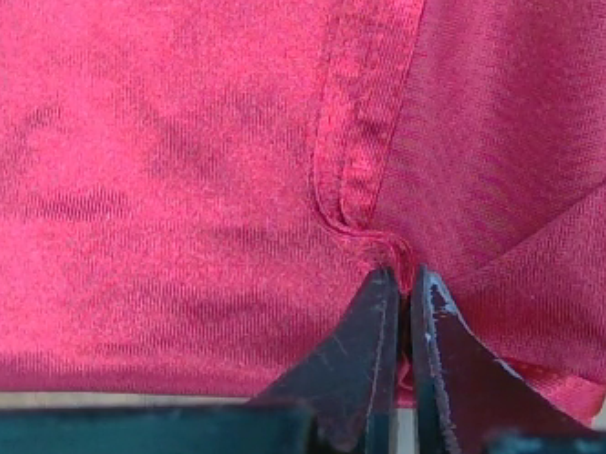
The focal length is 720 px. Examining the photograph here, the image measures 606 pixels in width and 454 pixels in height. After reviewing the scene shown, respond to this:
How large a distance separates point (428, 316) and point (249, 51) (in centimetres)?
6.5

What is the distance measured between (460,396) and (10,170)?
0.363 ft

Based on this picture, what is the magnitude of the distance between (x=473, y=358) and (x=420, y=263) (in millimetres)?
52

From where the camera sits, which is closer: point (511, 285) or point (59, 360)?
point (511, 285)

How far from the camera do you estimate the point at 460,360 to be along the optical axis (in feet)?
0.31

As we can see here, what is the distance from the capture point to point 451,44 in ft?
0.45

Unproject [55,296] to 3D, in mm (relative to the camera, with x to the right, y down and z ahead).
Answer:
(-51, 14, 159)

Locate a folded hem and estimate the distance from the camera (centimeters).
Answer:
(360, 81), 14.2 centimeters

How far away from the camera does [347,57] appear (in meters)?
0.14

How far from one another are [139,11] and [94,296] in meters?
0.06

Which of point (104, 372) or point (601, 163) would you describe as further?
point (104, 372)

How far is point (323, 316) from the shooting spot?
0.15 metres

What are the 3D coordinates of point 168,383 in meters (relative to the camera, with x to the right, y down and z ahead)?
(-0.028, 0.033, 0.160)

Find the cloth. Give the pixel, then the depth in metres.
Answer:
(179, 28), 0.145 metres

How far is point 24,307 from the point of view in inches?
6.30

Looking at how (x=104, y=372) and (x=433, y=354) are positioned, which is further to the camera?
(x=104, y=372)

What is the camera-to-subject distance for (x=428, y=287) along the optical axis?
0.13 meters

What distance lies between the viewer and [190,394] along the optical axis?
16.1cm

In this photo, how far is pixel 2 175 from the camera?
6.14 inches
